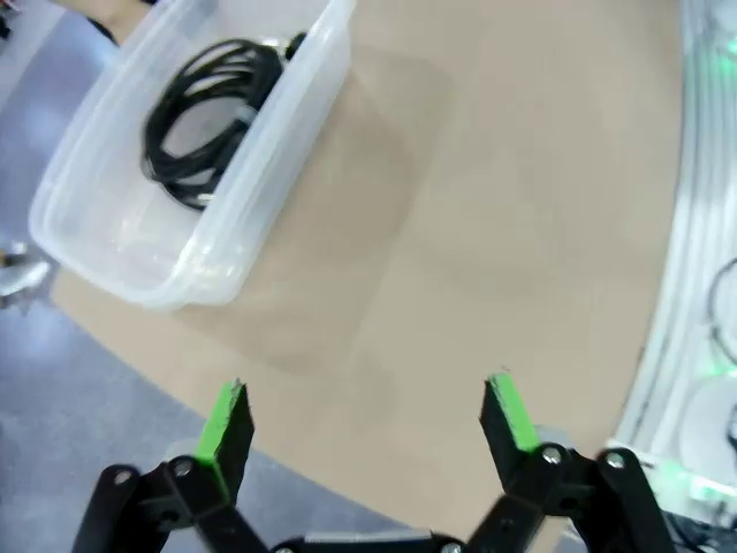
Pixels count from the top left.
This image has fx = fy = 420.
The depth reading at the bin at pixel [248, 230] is 0.327m.
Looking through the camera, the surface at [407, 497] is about 0.305m away.
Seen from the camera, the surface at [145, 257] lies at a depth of 0.375m.
